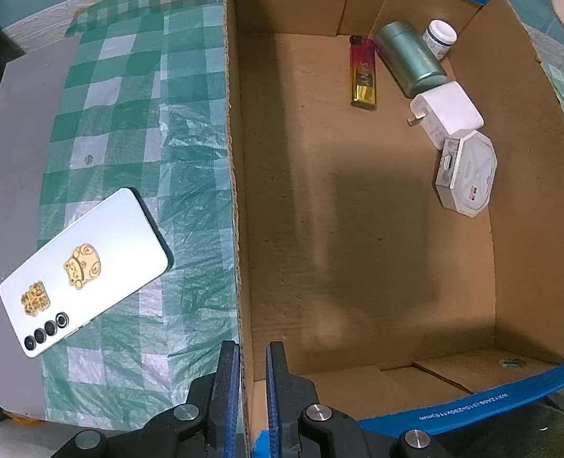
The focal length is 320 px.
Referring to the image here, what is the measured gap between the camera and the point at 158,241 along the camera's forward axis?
220 mm

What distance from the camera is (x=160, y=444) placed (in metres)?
0.058

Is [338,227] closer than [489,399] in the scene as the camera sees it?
No

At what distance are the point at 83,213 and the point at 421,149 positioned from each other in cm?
28.5

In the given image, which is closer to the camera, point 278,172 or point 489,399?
point 489,399

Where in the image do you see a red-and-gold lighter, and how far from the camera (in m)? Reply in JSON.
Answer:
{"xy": [364, 73], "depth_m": 0.248}

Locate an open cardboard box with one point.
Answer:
(529, 207)

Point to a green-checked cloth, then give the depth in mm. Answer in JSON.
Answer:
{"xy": [126, 135], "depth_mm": 235}

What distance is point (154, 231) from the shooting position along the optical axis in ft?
0.735

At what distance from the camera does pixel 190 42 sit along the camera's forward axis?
255mm

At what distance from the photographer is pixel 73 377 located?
0.198m

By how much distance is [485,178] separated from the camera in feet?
0.755

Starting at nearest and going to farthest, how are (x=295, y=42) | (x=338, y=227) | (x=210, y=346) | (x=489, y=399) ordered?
(x=489, y=399)
(x=210, y=346)
(x=338, y=227)
(x=295, y=42)

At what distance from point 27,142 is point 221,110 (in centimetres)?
19.0

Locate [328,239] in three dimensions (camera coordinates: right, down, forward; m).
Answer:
(0.034, 0.007, 0.232)

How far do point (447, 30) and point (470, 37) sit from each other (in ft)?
0.102

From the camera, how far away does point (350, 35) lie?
26.1 centimetres

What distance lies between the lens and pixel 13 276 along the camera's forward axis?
201 mm

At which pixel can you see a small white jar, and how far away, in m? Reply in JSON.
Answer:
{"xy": [440, 37], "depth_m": 0.225}

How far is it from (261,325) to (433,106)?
220 millimetres

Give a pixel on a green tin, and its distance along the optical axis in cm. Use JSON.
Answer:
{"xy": [408, 55], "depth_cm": 22.9}

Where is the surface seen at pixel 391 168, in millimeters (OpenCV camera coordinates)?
(89, -50, 247)

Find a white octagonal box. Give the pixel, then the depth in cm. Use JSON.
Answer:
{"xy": [466, 173], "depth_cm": 22.4}
